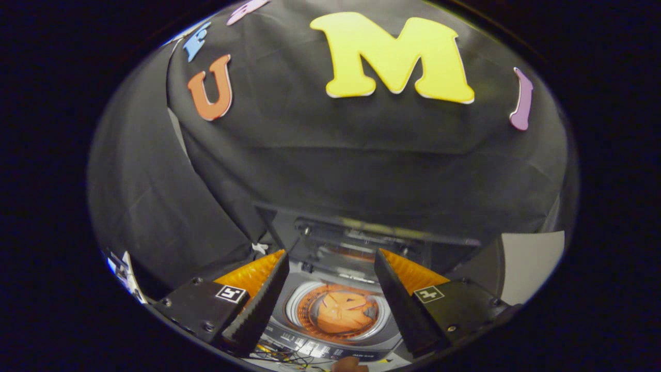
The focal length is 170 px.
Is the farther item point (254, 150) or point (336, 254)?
point (254, 150)

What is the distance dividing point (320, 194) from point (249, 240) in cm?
78.0

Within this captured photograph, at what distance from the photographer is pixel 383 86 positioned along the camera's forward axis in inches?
12.12

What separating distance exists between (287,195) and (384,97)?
58.4cm

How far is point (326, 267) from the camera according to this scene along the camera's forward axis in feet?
1.104

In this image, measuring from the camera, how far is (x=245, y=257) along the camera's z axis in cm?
103.0

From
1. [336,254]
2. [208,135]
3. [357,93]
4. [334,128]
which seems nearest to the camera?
[336,254]

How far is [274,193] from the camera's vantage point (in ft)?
2.413

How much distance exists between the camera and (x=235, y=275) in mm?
85

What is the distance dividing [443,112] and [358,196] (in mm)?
425

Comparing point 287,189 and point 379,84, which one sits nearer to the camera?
point 379,84

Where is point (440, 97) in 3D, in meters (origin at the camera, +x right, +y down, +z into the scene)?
(0.246, -0.244, 0.271)

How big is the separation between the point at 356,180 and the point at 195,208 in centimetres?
86.5

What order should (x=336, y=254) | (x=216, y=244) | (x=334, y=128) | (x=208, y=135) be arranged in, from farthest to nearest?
1. (x=216, y=244)
2. (x=208, y=135)
3. (x=334, y=128)
4. (x=336, y=254)

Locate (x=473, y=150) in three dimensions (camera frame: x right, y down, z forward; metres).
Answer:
(0.393, -0.123, 0.334)

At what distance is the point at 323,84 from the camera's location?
1.139 feet

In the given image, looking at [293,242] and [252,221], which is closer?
[293,242]

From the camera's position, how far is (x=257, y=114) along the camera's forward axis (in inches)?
18.42

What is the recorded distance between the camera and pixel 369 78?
0.984 ft

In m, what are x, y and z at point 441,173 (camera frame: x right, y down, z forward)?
(0.321, -0.050, 0.426)

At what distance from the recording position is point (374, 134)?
16.38 inches

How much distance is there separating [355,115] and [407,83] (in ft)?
0.562

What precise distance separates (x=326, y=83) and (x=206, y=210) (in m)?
0.921
